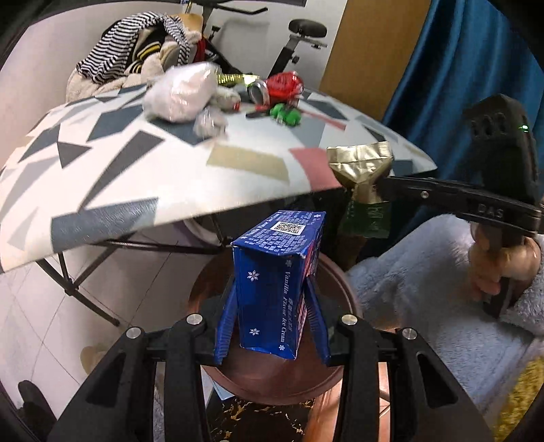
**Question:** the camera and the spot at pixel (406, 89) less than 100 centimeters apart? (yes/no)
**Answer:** Yes

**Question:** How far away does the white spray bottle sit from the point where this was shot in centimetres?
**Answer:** I can't answer that: there isn't a white spray bottle in the photo.

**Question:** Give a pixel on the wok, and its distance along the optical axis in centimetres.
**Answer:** This photo doesn't show any wok.

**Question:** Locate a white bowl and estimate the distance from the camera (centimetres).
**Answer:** I can't spot any white bowl.

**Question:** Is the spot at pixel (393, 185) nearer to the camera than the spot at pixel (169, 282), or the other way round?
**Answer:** Of the spot at pixel (169, 282) and the spot at pixel (393, 185), nearest the camera position is the spot at pixel (393, 185).

